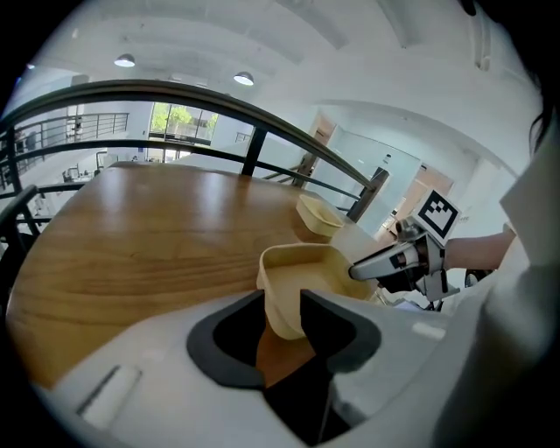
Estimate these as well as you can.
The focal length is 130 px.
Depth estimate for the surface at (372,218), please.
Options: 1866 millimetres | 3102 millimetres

3102 millimetres

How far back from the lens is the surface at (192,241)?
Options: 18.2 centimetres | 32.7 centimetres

18.2 centimetres

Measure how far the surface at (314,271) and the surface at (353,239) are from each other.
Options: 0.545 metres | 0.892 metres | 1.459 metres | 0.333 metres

0.333 metres

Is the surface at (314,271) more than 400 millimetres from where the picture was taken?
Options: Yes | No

No

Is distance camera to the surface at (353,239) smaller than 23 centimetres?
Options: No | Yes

No

